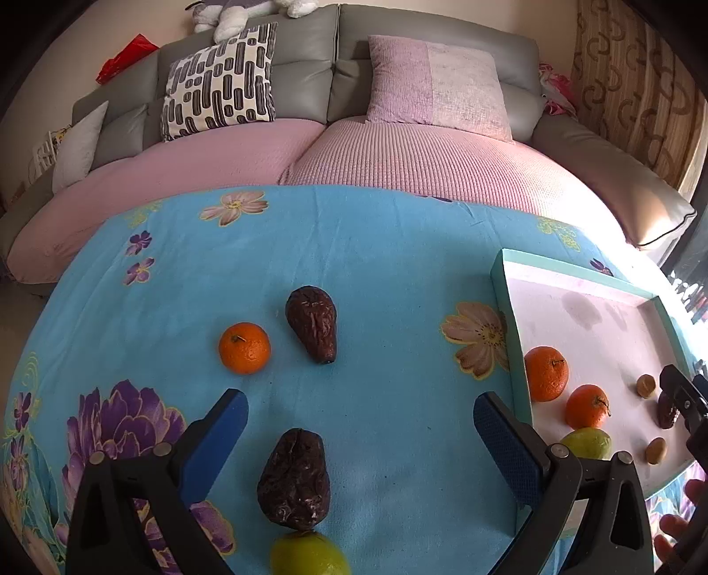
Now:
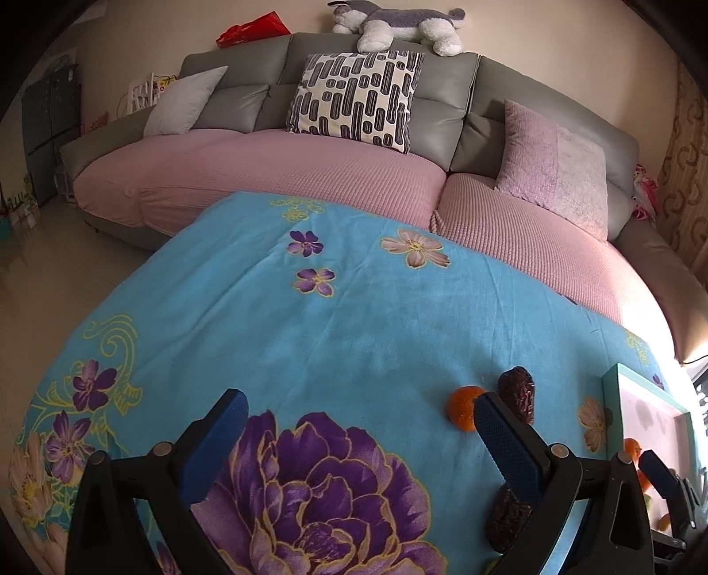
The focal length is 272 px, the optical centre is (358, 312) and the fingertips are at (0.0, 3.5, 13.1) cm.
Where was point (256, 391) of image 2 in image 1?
[92, 376]
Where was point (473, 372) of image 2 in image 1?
[264, 308]
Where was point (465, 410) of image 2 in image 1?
[231, 352]
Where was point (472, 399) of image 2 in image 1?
[231, 338]
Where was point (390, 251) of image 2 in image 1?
[206, 219]
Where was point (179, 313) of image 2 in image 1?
[59, 336]
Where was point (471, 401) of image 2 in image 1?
[230, 340]
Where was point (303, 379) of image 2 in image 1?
[120, 356]
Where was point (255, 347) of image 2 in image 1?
[95, 343]
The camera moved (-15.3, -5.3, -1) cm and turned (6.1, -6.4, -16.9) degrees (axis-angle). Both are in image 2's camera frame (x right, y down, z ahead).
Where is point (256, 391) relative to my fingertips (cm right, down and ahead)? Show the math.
In image 1: (92, 376)
Lens distortion: too large to triangulate
Depth ≈ 17.9 cm
Right of the camera ≈ -7.3 cm
Down from the camera ≈ 5.7 cm
Offset = (right, down, depth) − fingertips = (-7.3, 5.7, 17.9) − (0.0, 3.5, 13.1) = (-7.3, 2.2, 4.8) cm
Would closing now pinch that exact spot? no
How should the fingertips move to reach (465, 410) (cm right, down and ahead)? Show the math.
In image 1: (231, 352)
Lens distortion: too large to triangulate
Depth ≈ 17.8 cm
Right of the camera ≈ 7.8 cm
Down from the camera ≈ 7.2 cm
Offset = (right, down, depth) − fingertips = (7.8, 7.2, 17.8) − (0.0, 3.5, 13.1) = (7.8, 3.7, 4.7) cm
Would closing now pinch that exact spot? no
